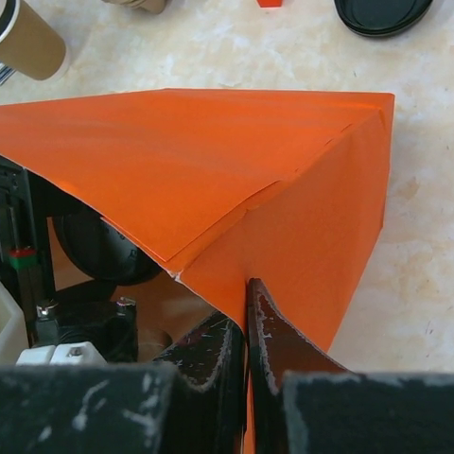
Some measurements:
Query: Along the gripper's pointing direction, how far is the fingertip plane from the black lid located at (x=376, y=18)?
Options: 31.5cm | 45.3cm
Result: 31.5cm
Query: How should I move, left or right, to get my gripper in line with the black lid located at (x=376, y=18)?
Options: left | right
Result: right
